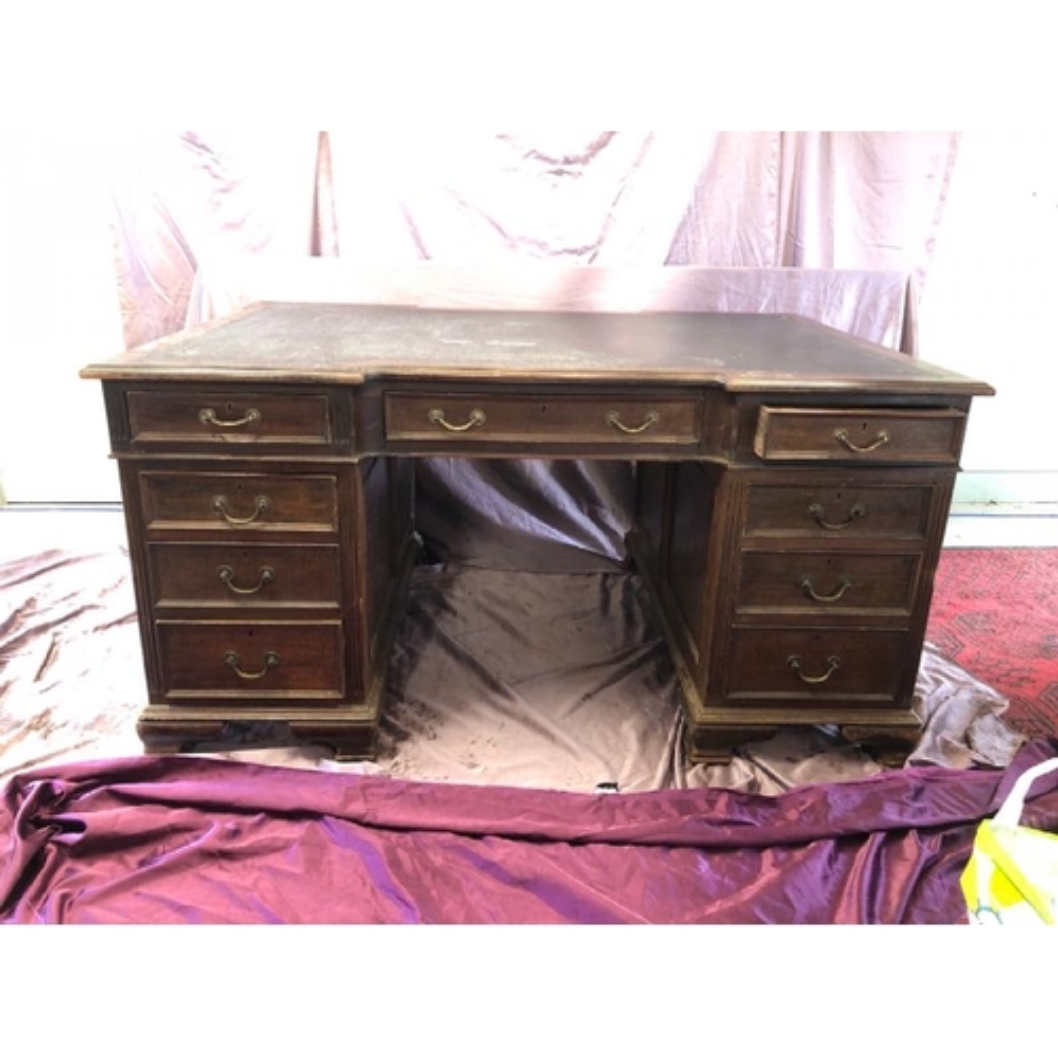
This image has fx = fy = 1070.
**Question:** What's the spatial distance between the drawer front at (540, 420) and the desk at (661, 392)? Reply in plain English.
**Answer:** My estimate is 21 centimetres.

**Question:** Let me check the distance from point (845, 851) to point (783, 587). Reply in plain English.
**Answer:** About 45 centimetres, straight-line.

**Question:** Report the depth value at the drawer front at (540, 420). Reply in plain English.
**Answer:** I'd estimate 181 centimetres.

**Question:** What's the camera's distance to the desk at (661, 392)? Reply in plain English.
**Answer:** About 180 centimetres from the camera.

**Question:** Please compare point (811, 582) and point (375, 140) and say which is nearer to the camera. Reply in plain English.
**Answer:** I'd say point (811, 582).

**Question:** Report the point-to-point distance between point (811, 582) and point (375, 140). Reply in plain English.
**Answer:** About 142 centimetres, straight-line.

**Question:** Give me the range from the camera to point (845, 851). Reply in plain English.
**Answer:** The camera is 174 centimetres from point (845, 851).

